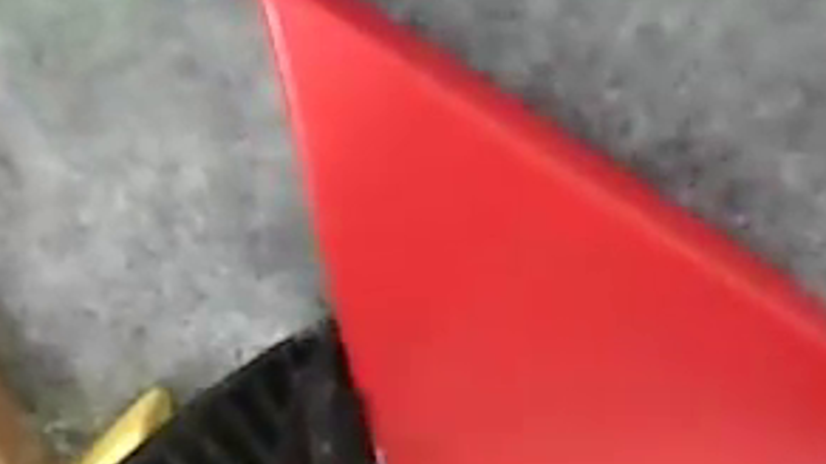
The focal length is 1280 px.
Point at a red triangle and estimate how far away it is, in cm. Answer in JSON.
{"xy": [626, 422], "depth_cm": 11.1}
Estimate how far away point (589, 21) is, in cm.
10.4
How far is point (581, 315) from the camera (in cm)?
10.6
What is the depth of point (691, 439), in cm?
11.1
